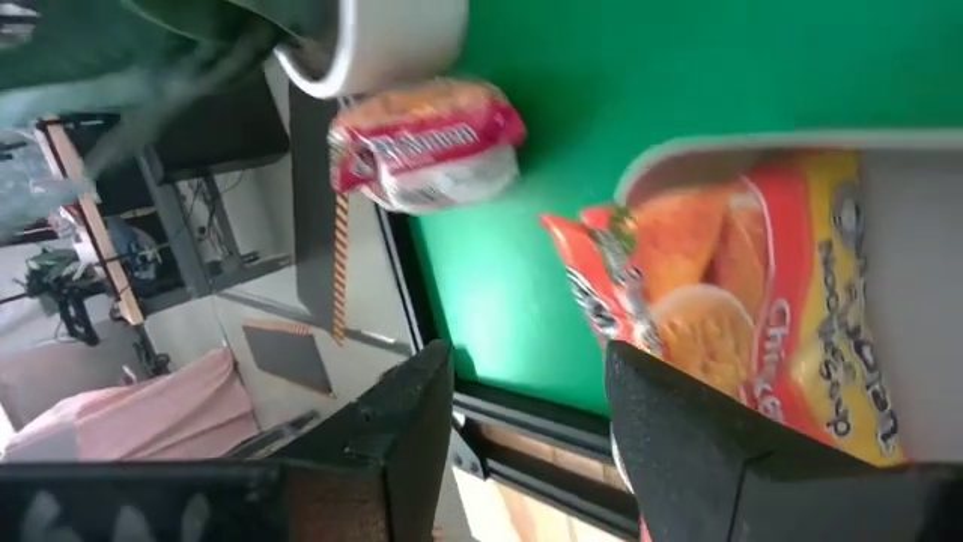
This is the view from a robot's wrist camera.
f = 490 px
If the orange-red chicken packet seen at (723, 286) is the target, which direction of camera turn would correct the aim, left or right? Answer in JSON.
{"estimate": "right"}
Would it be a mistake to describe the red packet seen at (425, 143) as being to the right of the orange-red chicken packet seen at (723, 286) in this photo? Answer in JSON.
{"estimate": "yes"}
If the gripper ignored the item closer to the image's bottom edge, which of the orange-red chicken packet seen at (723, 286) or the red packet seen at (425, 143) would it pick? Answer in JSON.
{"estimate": "the red packet"}
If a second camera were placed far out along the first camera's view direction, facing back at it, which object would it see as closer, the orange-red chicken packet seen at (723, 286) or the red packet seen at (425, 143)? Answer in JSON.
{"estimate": "the red packet"}
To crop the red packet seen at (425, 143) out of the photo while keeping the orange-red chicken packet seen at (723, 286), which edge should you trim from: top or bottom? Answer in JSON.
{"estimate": "top"}
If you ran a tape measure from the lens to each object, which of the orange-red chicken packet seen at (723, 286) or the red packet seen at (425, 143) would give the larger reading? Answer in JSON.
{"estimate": "the red packet"}
